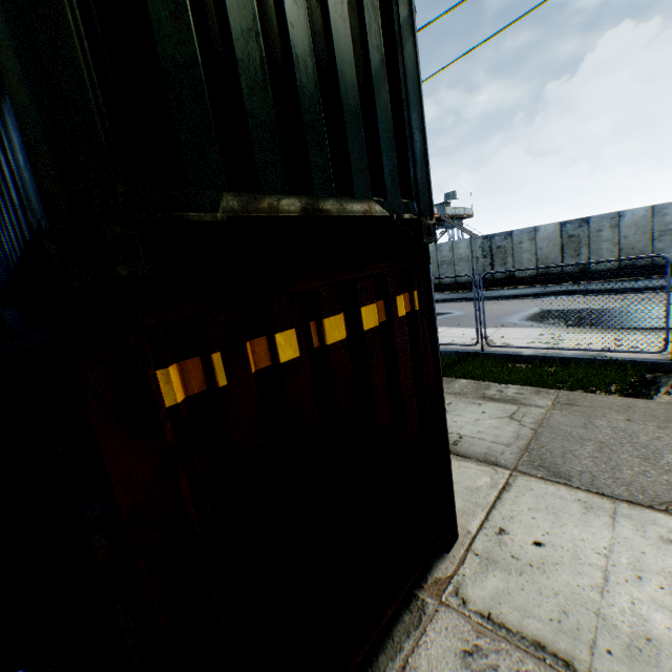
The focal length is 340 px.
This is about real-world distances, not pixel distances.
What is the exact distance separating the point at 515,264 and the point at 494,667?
851 inches

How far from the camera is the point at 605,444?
15.0ft

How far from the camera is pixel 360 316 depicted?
228 centimetres

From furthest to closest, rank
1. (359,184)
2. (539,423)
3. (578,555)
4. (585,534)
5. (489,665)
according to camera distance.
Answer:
(539,423)
(585,534)
(578,555)
(489,665)
(359,184)

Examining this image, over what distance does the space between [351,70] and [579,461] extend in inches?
197

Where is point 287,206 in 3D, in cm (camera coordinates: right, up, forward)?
(-25, 68, 175)

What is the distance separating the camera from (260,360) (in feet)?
5.73

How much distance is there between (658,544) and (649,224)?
63.0 ft

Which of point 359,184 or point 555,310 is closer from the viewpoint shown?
point 359,184

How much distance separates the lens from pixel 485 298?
19.2 metres

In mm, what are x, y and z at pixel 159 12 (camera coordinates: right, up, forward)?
(-677, 1240, 1286)

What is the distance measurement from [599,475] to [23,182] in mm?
5595

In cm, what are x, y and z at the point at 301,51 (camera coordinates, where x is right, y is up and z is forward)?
(-18, 152, 180)

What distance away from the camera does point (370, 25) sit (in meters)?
2.21

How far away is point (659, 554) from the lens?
2979 millimetres

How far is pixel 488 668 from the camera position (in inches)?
93.7

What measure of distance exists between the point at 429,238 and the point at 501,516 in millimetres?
3091

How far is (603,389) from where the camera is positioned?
6.33 meters

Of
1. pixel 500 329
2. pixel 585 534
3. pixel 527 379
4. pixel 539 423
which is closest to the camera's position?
pixel 585 534

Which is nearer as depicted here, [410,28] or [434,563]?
[410,28]

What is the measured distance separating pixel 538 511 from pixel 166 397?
404cm

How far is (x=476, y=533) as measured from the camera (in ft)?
11.5

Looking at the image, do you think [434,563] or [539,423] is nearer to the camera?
[434,563]
